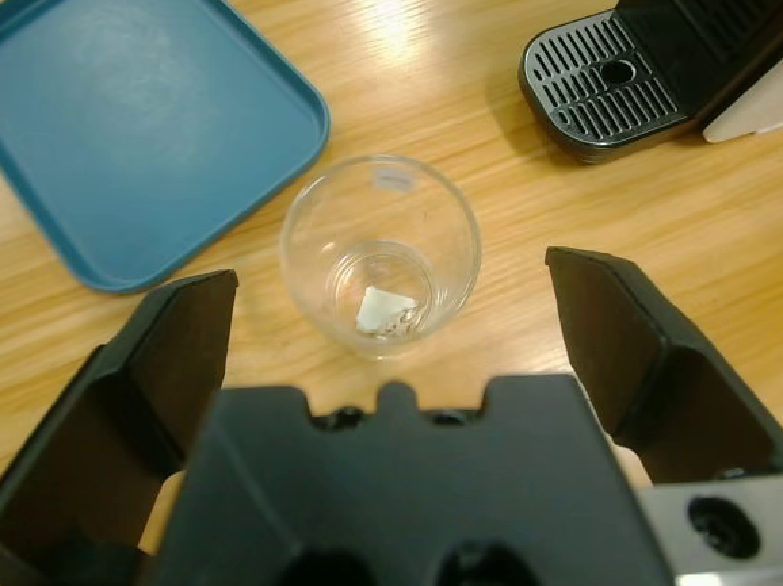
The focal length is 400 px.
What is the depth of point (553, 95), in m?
0.22
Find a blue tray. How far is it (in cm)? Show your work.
Location: (140, 115)
Endpoints: (15, 189), (242, 19)
Span in the image = sqrt((242 - 15)^2 + (189 - 19)^2) = 284 px
Actual span: about 17.2 cm
Depth = focal length * actual span / span in the image = 400 * 17.2 / 284 = 24.2 cm
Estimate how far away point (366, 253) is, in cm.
22.9
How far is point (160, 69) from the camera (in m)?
0.26
